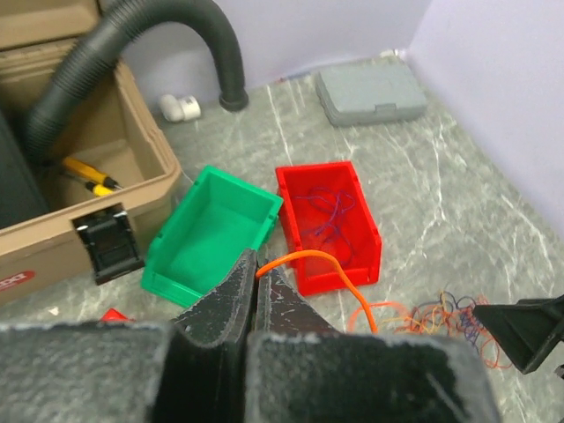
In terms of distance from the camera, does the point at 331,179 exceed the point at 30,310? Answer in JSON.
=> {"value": true}
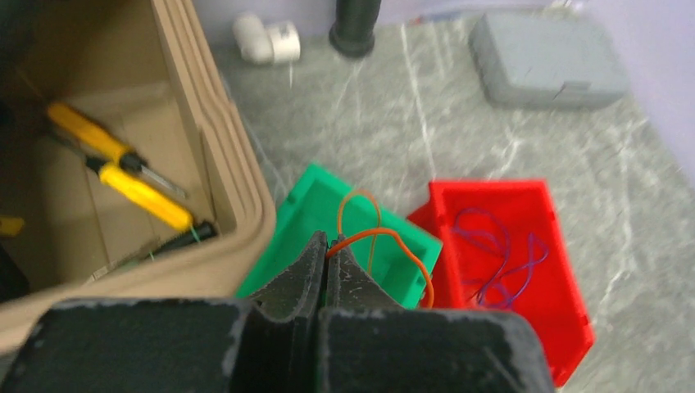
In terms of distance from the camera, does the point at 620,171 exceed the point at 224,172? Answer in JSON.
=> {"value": true}
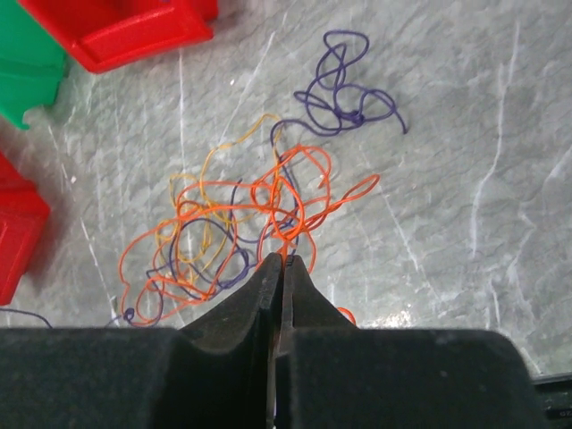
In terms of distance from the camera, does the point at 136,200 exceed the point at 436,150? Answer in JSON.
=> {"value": true}
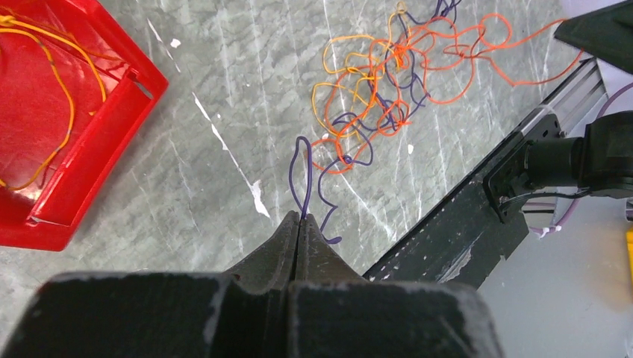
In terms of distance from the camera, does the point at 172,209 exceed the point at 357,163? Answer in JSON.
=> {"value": false}
